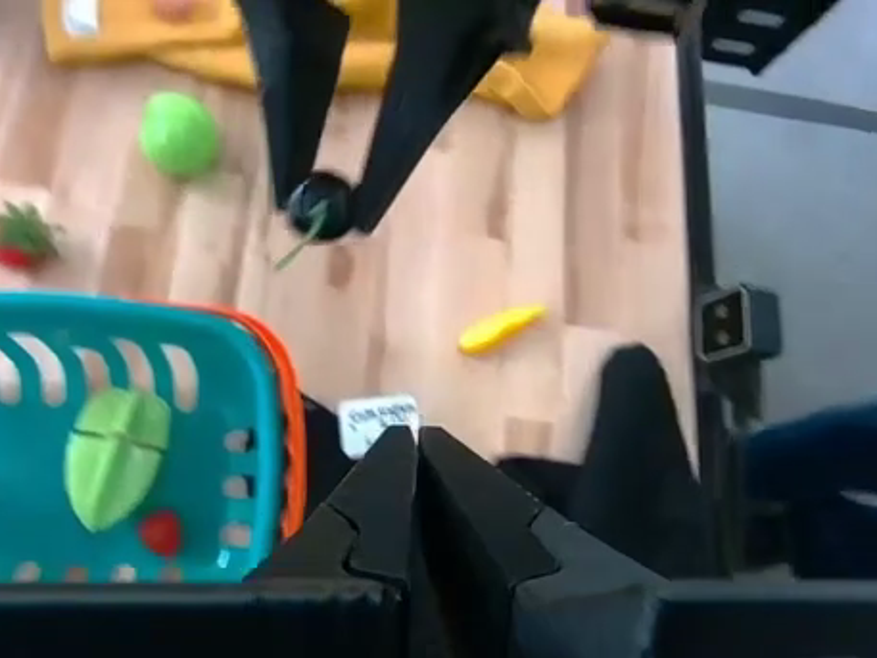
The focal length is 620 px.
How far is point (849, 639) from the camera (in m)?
0.036
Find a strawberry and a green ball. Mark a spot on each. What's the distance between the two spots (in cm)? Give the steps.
Strawberry: at (22, 236), depth ≈ 37.2 cm
Green ball: at (183, 135), depth ≈ 39.2 cm
Gap in the image plane ≈ 11.4 cm
Depth gap = 39.2 − 37.2 = 2.0 cm
Total distance = √(gap in the image plane² + depth gap²) = √(11.4² + 2.0²) = 11.6 cm
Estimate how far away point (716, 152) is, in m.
1.556
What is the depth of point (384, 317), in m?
0.417
